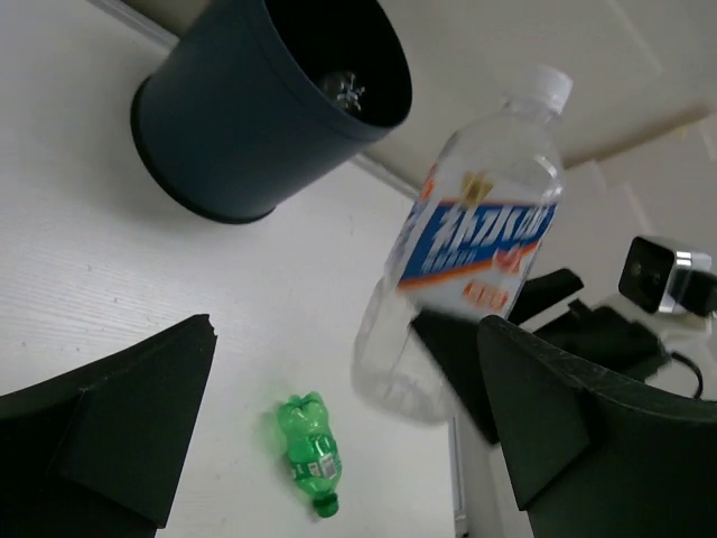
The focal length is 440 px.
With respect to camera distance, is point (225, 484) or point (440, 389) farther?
point (225, 484)

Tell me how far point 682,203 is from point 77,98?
3.069 ft

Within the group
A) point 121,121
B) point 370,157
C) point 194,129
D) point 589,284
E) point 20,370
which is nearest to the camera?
point 20,370

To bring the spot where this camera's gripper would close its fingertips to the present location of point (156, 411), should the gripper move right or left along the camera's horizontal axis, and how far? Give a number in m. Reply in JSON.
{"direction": "left", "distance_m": 0.045}

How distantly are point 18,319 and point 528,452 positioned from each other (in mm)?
460

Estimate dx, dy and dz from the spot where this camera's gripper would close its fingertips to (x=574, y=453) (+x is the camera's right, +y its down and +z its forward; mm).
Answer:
(47, 18, -66)

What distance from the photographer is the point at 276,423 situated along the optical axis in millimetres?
565

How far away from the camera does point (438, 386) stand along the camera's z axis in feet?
0.80

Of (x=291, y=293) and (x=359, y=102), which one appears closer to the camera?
(x=359, y=102)

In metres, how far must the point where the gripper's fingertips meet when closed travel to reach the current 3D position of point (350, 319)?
0.57

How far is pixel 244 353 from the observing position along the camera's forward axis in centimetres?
55.9

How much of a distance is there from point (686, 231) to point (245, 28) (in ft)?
2.54

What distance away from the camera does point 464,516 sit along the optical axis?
811mm

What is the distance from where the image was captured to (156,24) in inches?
23.60

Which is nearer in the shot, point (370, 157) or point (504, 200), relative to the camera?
point (504, 200)

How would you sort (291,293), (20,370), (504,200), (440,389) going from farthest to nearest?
(291,293) > (20,370) > (440,389) > (504,200)

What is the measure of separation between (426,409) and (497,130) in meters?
0.15

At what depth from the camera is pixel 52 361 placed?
16.06 inches

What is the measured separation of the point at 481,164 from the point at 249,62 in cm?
27.9

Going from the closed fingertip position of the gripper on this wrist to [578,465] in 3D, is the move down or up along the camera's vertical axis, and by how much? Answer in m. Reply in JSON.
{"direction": "down", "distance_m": 0.020}

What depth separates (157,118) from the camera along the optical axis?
49.6cm

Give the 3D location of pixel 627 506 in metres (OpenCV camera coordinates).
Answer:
(0.042, 0.037, 0.069)

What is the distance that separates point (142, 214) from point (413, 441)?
1.810 ft

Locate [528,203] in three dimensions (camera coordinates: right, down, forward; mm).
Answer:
(80, -35, 210)

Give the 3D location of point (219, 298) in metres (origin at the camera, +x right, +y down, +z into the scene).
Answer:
(-0.180, 0.030, 0.554)

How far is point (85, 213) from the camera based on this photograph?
465 millimetres

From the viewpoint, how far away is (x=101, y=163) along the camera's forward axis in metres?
0.49
